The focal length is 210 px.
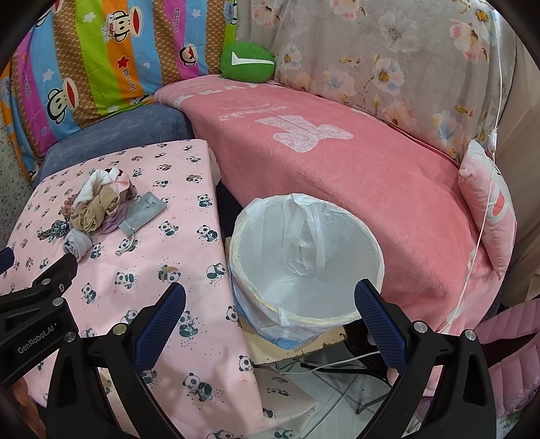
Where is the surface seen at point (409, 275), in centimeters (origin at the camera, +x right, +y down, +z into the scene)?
(25.3, 8.9, 31.8)

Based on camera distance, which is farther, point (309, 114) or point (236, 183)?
point (309, 114)

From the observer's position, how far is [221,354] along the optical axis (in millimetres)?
204

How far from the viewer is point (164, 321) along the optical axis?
82 millimetres

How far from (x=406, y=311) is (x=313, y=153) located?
0.402m

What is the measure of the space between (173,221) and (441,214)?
57.2cm

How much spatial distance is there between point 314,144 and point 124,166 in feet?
1.624

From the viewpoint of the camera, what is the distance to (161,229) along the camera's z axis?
1.031 feet

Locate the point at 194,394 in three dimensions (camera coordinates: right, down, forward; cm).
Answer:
(-8.5, 18.5, 16.6)

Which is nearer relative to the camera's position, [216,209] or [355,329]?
[216,209]

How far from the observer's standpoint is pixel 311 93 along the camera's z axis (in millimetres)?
995

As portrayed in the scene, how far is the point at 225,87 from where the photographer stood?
33.06 inches

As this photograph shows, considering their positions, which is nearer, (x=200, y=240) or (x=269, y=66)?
(x=200, y=240)

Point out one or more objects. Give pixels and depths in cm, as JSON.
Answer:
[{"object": "white plastic bag", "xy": [303, 256], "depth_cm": 47.8}]

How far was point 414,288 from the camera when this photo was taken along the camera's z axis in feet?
1.033

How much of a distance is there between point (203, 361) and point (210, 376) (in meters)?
0.019

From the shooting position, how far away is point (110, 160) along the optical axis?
440 mm

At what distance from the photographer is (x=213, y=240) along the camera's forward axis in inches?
12.32
